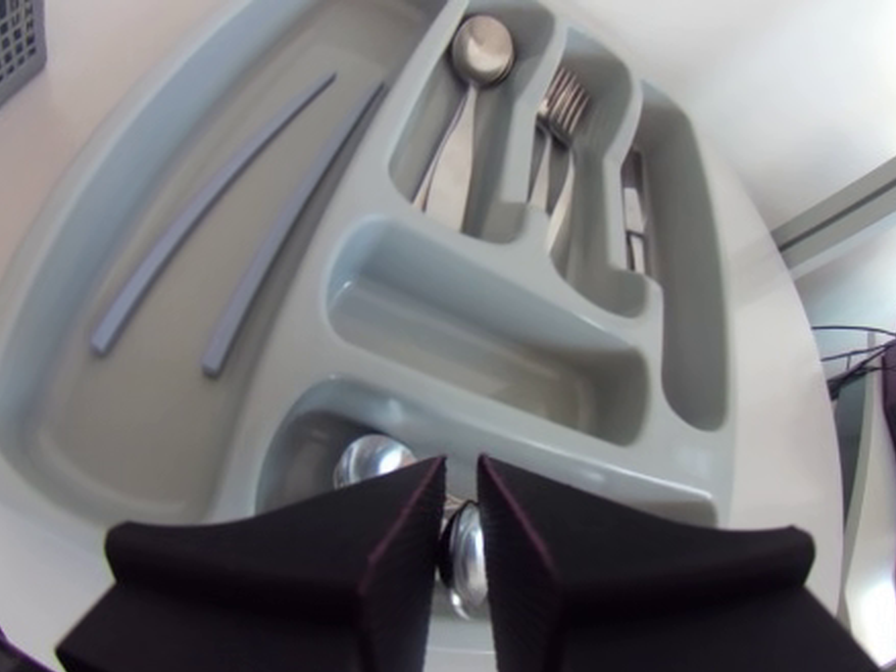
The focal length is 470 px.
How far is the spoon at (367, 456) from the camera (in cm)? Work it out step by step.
True size ≈ 2.3 cm
Edges: (335, 466), (404, 445)
Size in pixels = √((404 − 335)² + (466 − 445)²) = 72 px
Distance from the camera = focal length × true size / size in pixels = 470 × 2.3 / 72 = 15.0 cm
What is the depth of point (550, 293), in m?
0.158
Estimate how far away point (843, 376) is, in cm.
79.2
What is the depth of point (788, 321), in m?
0.412
